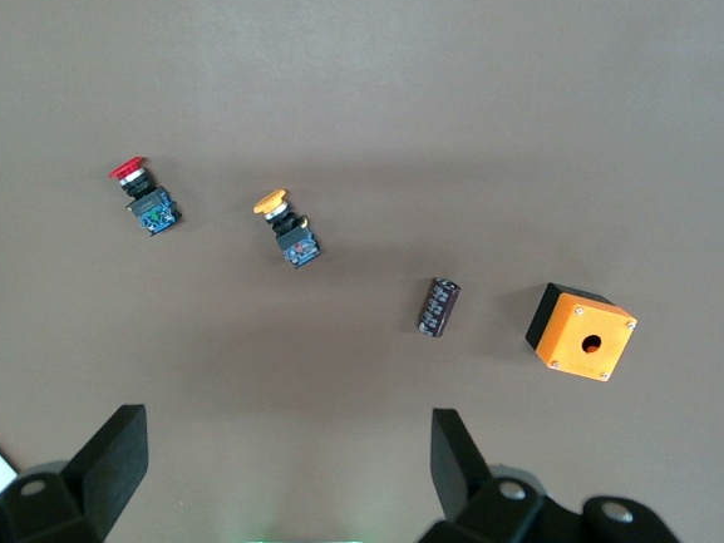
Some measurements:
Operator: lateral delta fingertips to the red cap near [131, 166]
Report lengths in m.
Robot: left by 0.184
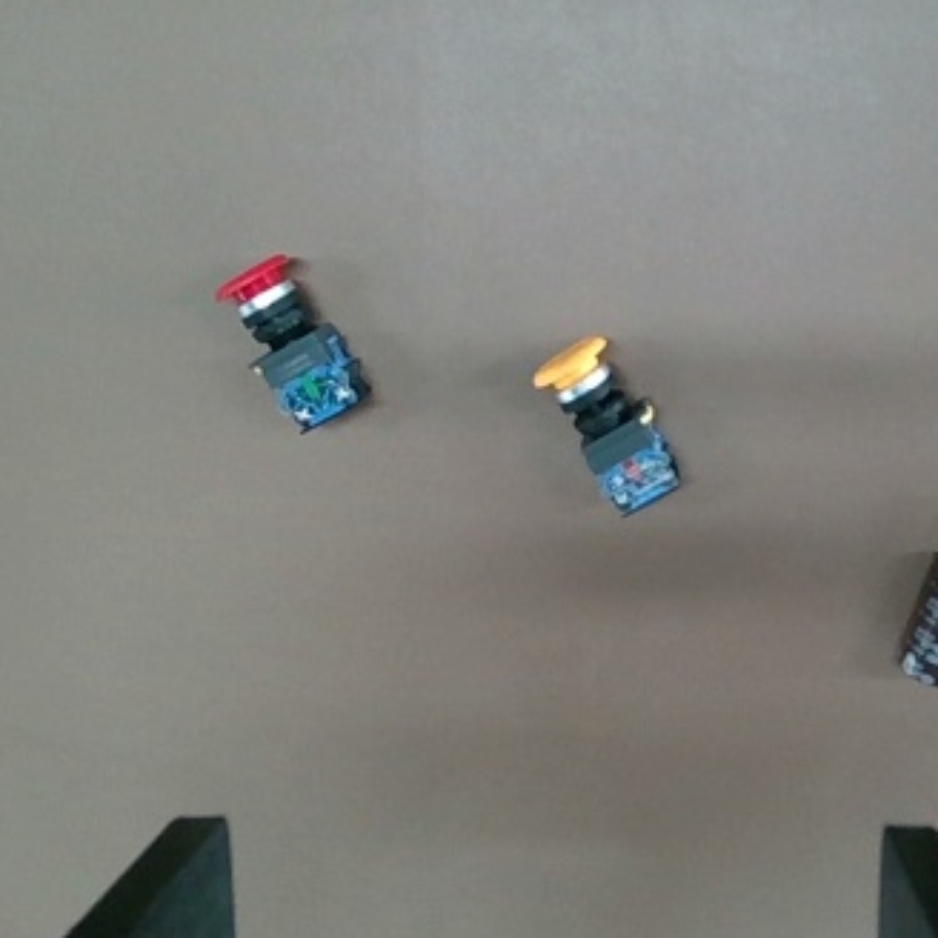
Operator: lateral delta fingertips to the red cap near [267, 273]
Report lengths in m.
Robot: left by 0.156
